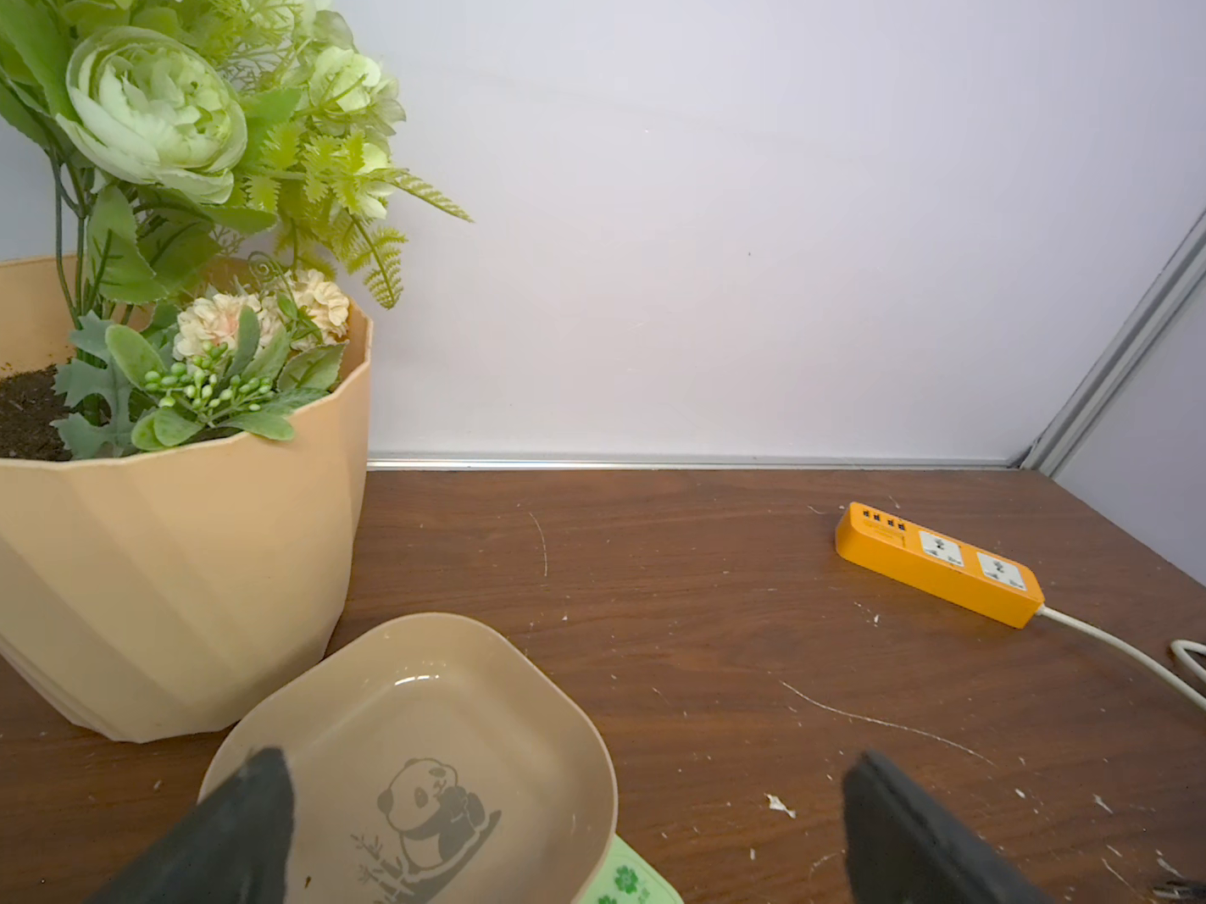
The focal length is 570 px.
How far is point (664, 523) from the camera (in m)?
0.507
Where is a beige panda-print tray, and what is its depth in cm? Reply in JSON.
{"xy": [434, 723], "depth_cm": 27.9}
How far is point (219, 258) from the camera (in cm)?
27.1
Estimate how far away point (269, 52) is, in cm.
23.9
